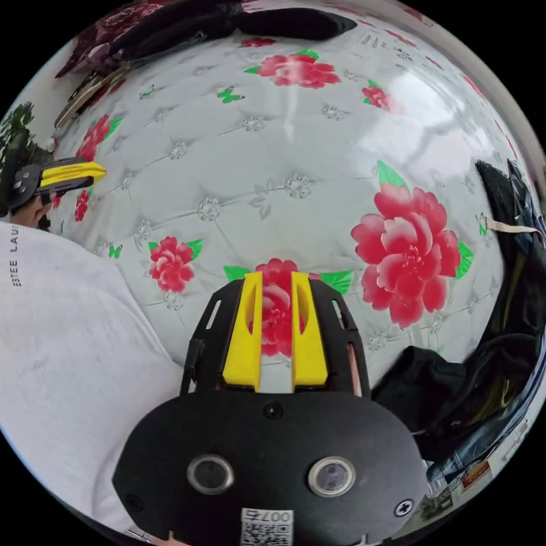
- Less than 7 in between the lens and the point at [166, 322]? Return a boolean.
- False
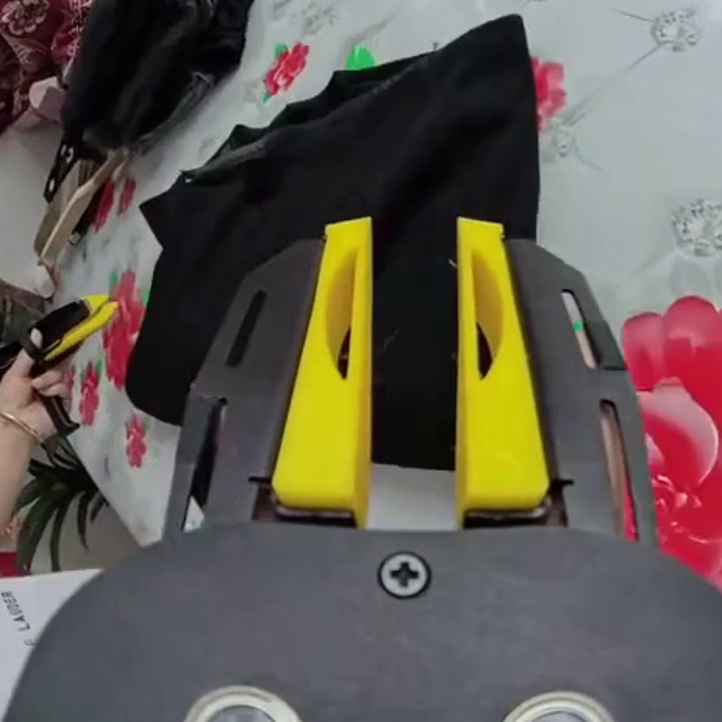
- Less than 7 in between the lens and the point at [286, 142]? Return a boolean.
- False
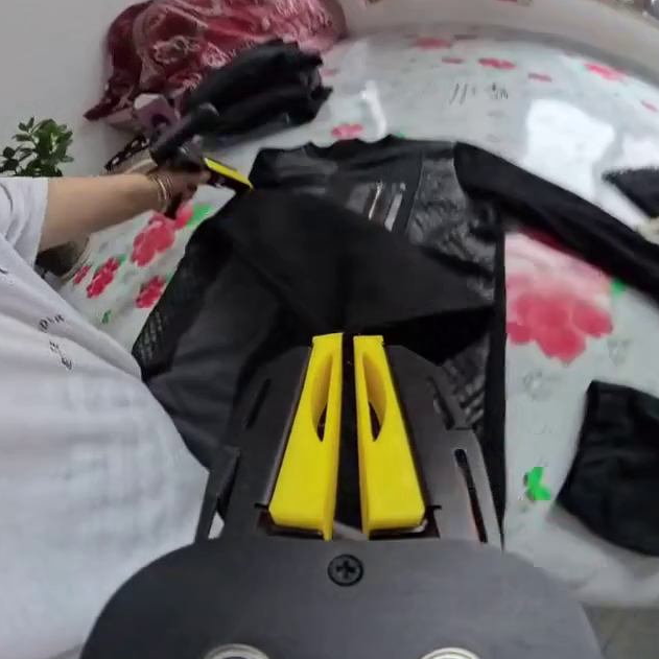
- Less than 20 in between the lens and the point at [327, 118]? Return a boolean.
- False
